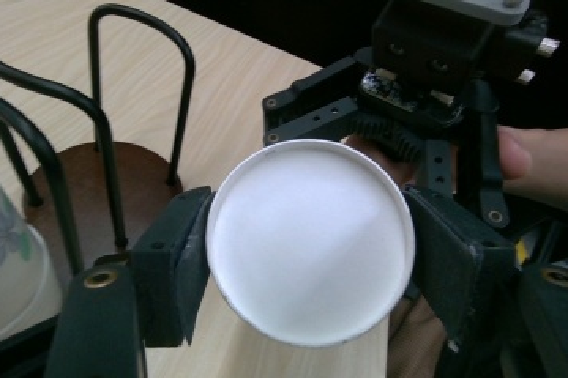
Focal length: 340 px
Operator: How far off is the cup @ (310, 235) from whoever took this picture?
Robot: 0.084 meters
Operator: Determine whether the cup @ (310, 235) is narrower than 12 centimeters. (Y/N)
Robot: Y
